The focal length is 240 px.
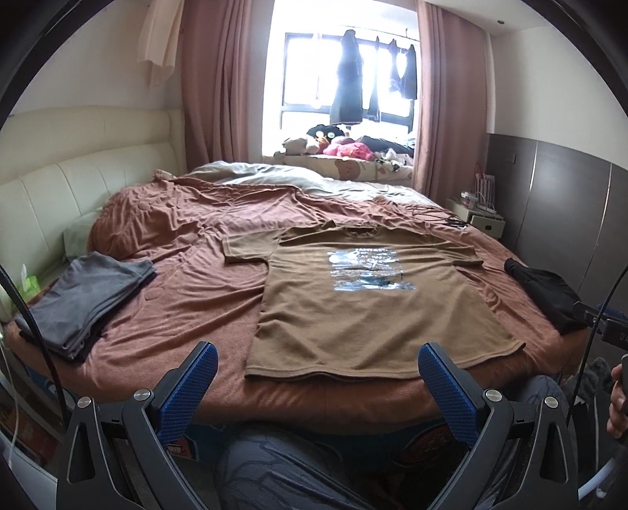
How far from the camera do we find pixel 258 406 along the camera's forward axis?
26.9 cm

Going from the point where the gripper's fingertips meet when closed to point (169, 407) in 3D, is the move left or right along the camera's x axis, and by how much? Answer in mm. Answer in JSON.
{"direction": "left", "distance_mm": 52}

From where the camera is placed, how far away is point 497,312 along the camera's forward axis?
0.450 m

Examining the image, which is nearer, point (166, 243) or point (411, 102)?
point (166, 243)

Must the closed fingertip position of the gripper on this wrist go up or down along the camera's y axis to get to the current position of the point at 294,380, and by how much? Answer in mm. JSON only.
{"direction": "down", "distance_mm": 108}

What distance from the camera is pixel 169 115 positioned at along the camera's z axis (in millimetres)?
1338

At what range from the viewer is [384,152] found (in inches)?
72.81

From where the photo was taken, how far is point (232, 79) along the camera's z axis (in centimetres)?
134.7

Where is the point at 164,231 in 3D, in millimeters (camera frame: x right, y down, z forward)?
(-528, -145, 715)

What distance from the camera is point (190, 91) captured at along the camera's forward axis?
135.7cm

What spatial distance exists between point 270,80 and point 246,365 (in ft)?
7.097

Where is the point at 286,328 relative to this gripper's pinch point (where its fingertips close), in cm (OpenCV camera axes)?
(-4.6, 5.5, 25.0)

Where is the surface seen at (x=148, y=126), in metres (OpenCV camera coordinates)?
(-1.120, -0.982, 1.110)

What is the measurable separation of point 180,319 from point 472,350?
53.2 cm

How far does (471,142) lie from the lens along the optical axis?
1549 millimetres

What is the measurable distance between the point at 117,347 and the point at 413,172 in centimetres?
205.2

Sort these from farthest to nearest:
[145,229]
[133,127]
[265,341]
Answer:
[133,127]
[145,229]
[265,341]

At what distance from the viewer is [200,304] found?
44.1cm

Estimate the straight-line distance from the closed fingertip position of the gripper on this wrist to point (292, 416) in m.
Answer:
0.207

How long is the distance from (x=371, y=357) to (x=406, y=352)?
0.213 feet

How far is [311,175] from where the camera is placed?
1.424 meters

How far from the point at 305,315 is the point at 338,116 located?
2.096 meters

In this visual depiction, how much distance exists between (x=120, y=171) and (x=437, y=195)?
87.81 inches

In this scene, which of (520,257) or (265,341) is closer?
(265,341)

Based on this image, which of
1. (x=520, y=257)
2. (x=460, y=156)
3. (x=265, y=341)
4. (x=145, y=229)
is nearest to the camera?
(x=265, y=341)

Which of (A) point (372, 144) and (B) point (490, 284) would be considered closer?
(B) point (490, 284)

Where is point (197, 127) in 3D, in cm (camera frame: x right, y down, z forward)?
(-98.3, -121.4, 156.9)
